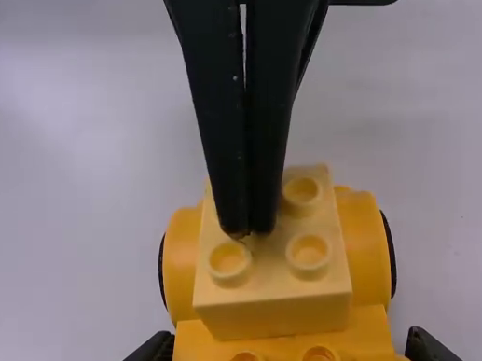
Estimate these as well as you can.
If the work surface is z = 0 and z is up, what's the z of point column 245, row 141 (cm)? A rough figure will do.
6
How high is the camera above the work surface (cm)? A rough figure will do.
11
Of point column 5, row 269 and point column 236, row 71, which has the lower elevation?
point column 5, row 269
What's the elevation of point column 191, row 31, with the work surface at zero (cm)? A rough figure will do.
8
